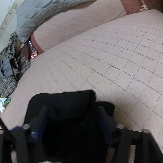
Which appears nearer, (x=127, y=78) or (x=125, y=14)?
(x=127, y=78)

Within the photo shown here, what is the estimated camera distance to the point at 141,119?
0.122 metres

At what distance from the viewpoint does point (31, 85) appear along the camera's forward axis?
411 millimetres

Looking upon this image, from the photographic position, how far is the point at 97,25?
45.0cm

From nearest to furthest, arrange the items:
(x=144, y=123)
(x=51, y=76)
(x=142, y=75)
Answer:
(x=144, y=123), (x=142, y=75), (x=51, y=76)

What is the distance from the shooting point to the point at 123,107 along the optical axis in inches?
6.07

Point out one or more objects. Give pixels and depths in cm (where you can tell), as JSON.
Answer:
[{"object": "pants", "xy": [70, 113]}, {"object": "grey quilted blanket", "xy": [47, 1]}, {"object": "white glove", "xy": [4, 102], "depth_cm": 42.8}]

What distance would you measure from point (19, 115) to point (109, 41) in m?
0.457

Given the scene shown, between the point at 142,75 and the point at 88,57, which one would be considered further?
the point at 88,57

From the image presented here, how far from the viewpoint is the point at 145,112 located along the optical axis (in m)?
0.124

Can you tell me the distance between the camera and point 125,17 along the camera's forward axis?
347 millimetres

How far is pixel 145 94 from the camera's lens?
14.2cm

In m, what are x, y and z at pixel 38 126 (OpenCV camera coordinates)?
(-0.039, 0.042, 0.074)

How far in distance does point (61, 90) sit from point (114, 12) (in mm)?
463

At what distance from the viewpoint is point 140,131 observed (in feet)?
0.363

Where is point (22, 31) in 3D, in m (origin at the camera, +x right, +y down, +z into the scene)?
(-0.455, -0.405, 0.553)

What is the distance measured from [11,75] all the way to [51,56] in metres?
0.345

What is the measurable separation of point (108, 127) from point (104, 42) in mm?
286
